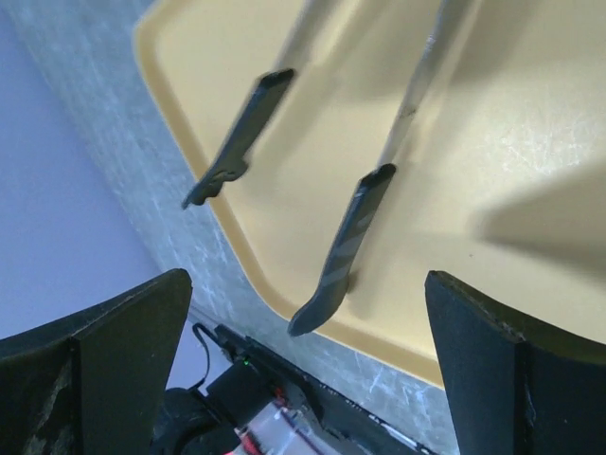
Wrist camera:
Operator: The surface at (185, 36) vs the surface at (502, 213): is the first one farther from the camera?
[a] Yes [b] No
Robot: a
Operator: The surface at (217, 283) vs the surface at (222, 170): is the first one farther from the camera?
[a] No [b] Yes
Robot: b
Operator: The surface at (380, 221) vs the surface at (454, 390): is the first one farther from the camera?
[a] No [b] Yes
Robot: b
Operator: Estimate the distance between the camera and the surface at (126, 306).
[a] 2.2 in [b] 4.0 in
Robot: b
